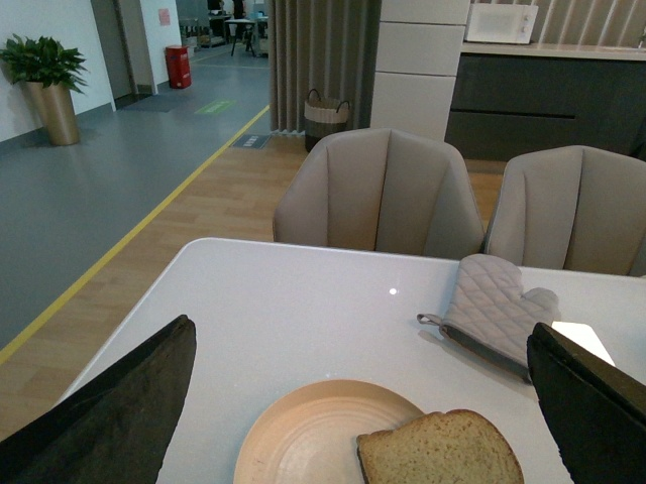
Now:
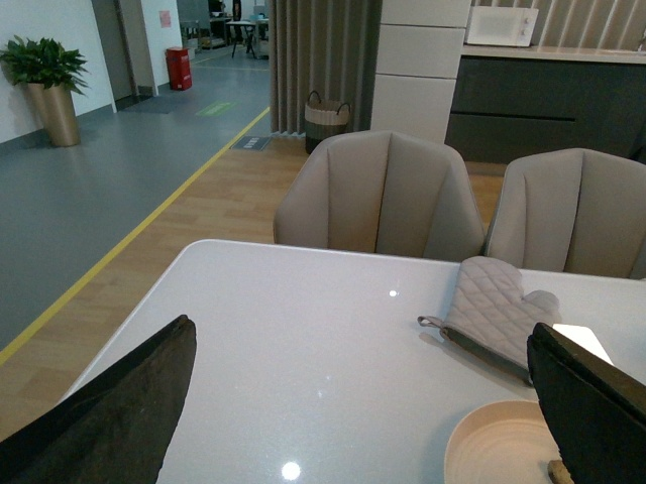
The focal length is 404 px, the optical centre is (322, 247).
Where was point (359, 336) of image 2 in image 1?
[359, 334]
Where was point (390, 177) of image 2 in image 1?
[389, 175]
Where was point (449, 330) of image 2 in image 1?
[448, 327]
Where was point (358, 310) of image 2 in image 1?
[358, 308]
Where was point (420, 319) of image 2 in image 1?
[419, 316]
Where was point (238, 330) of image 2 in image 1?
[238, 328]
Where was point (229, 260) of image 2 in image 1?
[228, 258]
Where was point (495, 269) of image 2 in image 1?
[494, 267]
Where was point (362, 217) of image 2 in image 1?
[362, 215]
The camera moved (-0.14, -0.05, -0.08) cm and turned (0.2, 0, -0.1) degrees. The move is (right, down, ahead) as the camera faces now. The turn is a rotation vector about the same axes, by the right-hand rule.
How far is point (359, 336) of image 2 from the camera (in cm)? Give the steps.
Same point in image 1: (359, 334)
Lens distortion: small
Without the rotation = (359, 334) rotated by (-0.2, 0, 0.1) degrees = (359, 336)
Parallax in x = 359 - 359 = 0 px, too small to triangulate
Depth by eye ≈ 58.9 cm
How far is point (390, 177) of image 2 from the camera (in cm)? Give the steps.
Same point in image 1: (389, 175)
Lens distortion: small
Without the rotation = (389, 175) rotated by (-0.2, 0, 0.1) degrees = (389, 177)
Parallax in x = 389 - 390 = -1 px, too small to triangulate
Depth by eye ≈ 87.7 cm
